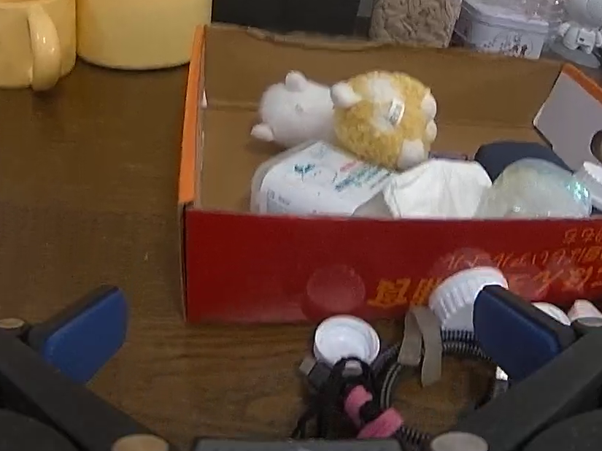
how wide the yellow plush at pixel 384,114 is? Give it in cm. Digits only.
5.7
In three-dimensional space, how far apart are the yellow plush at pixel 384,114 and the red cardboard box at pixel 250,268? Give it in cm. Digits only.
11.4
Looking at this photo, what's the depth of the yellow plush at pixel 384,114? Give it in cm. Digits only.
29.1
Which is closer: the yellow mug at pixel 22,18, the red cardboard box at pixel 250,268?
red cardboard box
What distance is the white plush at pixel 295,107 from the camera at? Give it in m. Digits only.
0.359
